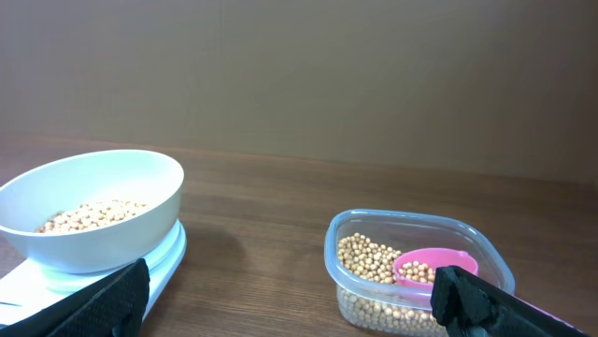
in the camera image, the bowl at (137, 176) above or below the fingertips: Above
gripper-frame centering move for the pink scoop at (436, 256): Right 14.4 centimeters, down 14.1 centimeters
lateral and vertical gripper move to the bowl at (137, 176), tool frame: Left 20.0 centimeters, down 9.6 centimeters
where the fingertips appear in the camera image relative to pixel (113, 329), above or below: Above
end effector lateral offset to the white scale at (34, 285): Left 24.9 centimeters
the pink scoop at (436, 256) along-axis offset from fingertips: 17.4 centimeters
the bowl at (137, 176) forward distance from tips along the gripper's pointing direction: 26.6 centimeters
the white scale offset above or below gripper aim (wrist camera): Down 14.9 centimeters
